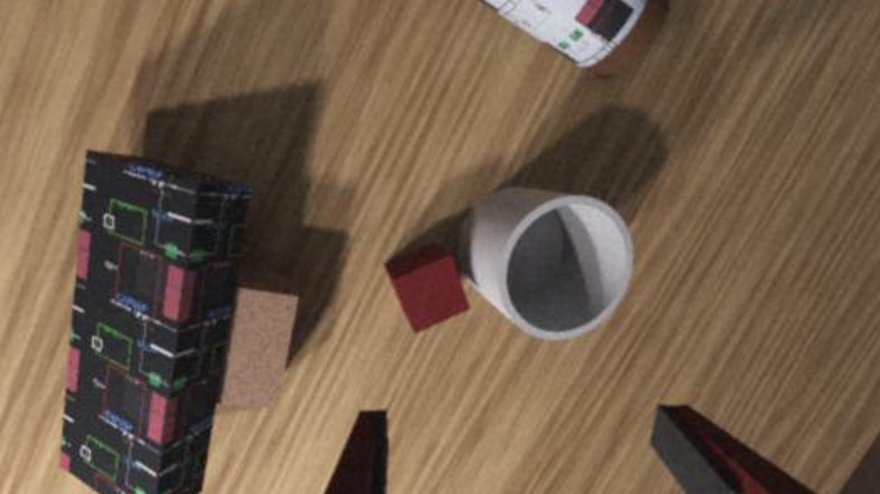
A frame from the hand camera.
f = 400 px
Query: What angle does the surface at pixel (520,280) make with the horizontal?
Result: Approx. 0 degrees
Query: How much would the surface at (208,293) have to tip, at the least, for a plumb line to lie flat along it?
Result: Approx. 34 degrees
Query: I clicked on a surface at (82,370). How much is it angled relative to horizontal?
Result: Approx. 34 degrees
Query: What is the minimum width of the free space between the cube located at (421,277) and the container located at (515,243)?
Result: Approx. 11 millimetres
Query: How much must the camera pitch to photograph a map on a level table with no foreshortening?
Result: Approx. 21 degrees
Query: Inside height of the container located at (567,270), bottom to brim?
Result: Approx. 58 millimetres
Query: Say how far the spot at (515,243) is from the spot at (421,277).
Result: Approx. 77 millimetres
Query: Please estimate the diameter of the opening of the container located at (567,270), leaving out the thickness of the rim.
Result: Approx. 70 millimetres
